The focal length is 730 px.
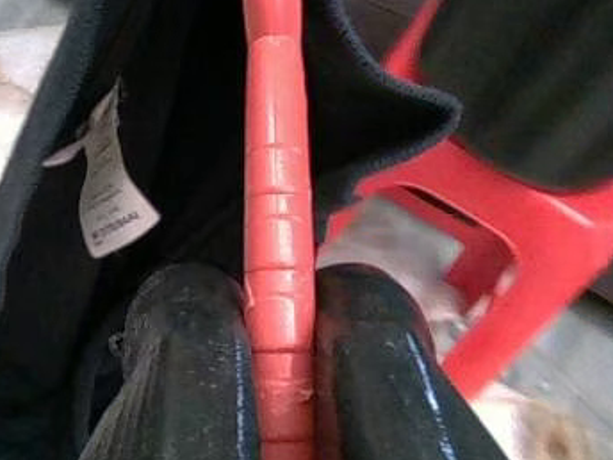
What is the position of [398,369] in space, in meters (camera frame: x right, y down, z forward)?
(0.008, 0.013, 0.069)

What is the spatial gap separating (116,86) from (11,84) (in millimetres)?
1060

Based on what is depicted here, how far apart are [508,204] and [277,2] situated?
0.656 metres

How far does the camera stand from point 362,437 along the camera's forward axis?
63 mm

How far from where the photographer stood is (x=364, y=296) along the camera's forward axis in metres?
0.082

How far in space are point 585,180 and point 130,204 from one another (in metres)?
0.611

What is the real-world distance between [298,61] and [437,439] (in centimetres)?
6.0

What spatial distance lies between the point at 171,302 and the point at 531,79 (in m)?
0.620

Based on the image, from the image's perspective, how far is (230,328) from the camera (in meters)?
0.074

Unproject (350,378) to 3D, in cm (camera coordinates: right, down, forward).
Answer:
(0.4, 1.4, 6.9)

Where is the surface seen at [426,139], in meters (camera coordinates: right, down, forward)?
(0.022, -0.017, 0.139)

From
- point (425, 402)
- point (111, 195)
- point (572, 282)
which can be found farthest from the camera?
point (572, 282)

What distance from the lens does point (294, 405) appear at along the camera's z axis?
78mm

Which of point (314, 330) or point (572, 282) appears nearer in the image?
point (314, 330)

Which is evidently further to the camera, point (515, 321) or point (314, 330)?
point (515, 321)

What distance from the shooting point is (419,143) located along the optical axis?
0.140m

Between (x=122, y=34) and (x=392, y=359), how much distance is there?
0.092 metres

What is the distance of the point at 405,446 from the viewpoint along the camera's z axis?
0.061 m

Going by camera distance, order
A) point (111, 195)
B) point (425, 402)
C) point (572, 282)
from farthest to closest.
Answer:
point (572, 282) → point (111, 195) → point (425, 402)

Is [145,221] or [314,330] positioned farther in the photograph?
[145,221]

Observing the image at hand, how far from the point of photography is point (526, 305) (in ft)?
2.527

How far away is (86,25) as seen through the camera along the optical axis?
0.123 m

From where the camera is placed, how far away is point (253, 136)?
9.7cm
